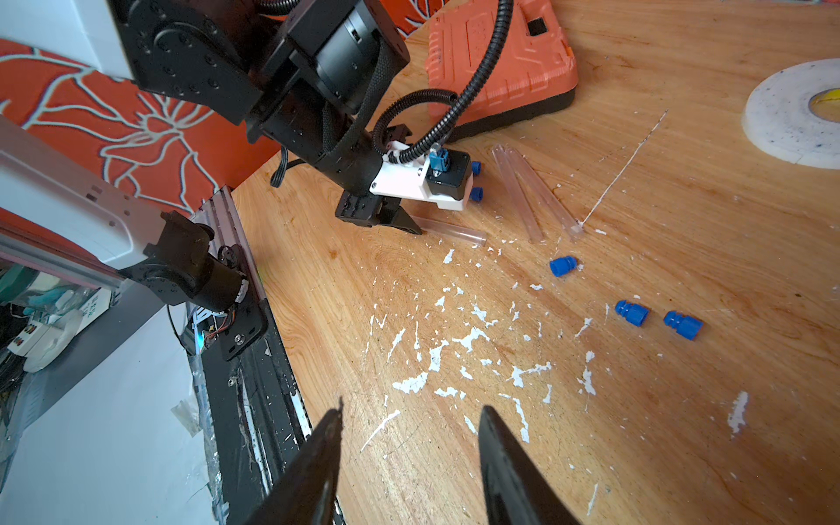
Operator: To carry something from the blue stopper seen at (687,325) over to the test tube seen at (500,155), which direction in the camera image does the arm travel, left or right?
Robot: left
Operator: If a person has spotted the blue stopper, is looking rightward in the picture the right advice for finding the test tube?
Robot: no
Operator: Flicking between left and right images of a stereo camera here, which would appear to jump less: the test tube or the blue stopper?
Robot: the test tube
